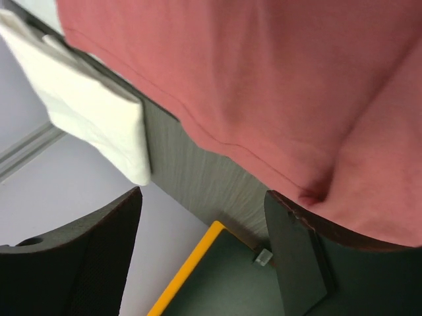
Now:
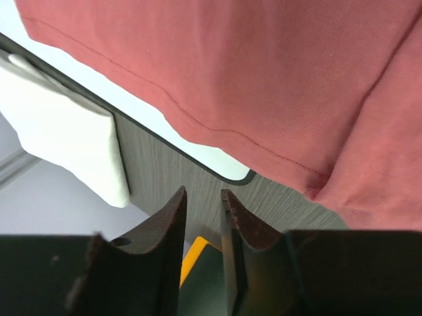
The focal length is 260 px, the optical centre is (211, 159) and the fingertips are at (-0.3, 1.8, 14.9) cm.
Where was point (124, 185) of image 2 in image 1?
[147, 165]
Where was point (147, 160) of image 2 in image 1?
[172, 146]
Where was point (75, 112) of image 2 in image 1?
[105, 97]
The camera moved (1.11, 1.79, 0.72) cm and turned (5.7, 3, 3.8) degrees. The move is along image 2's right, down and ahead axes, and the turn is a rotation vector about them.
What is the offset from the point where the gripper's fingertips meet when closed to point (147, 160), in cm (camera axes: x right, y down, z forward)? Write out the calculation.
Same point in image 1: (172, 146)
Lens distortion: small
Without the rotation = (172, 146) rotated by (-5.7, -3, -3.8) degrees = (158, 175)
Disparity in y = 175 − 160 = 15 px
Pixels from centre = 175 − 159 = 16 px
Depth = (focal length × move down − pixels from centre × move ahead) ÷ disparity = (260 × 1.79 − 16 × 0.72) ÷ 15 = (465.4 − 11.52) ÷ 15 = 453.88 ÷ 15 = 30.3 cm
Right of the camera = (x − centre x) × depth ÷ focal length = (147 − 211) × 30.3 ÷ 260 = -7.5 cm
Down from the camera = (y − centre y) × depth ÷ focal length = (160 − 159) × 30.3 ÷ 260 = 0.1 cm
From the fingertips = (right, down, depth) − fingertips = (-7.5, 0.1, 30.3) − (-0.3, 1.8, 14.9) = (-7.2, -1.7, 15.4) cm
Between the fingers? no
